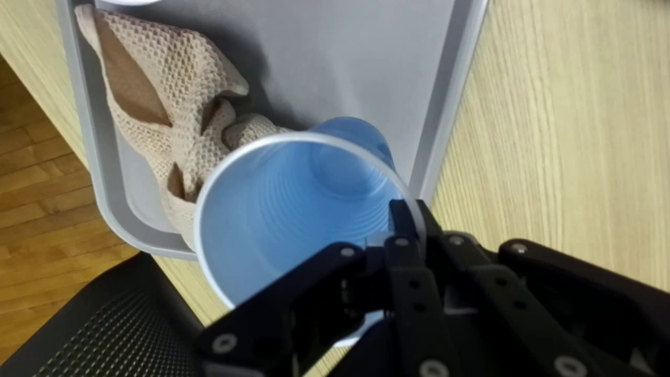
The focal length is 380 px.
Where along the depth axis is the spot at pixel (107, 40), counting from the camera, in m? 0.263
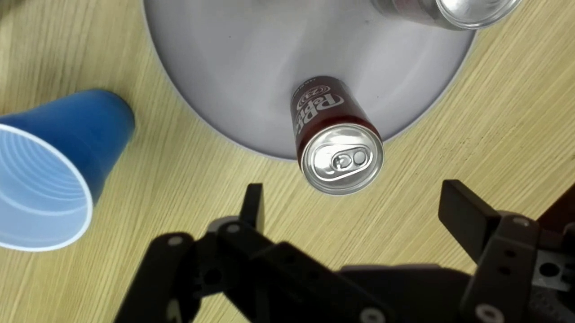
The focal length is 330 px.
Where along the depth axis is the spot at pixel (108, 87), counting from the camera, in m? 0.286
